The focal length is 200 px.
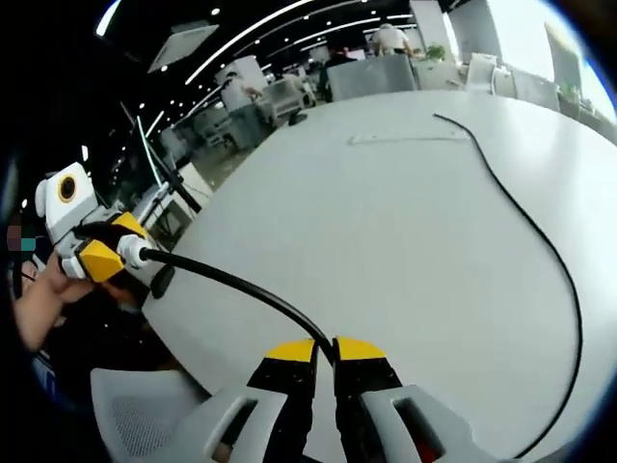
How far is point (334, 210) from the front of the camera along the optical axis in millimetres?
329

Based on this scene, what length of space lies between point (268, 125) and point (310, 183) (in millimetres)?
3458

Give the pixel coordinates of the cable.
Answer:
(232, 282)

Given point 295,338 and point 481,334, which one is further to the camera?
point 295,338

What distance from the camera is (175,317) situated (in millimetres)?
308

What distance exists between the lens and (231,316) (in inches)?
10.42

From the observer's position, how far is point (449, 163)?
300 millimetres

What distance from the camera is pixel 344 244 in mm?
276

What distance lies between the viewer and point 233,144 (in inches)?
146.20

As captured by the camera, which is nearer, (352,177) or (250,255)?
(250,255)

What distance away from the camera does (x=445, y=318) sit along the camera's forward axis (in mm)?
162

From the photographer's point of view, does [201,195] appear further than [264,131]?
No

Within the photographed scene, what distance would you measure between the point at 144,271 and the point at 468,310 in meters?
1.83

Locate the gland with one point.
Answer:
(138, 253)

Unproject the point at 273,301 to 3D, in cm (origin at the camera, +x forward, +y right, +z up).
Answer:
(10.7, -2.4, -3.4)

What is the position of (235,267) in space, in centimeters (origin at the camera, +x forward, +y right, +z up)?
(33.1, -14.2, -4.9)

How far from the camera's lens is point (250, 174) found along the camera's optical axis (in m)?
0.60

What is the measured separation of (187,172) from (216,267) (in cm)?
173.7

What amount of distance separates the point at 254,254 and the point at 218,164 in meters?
4.18
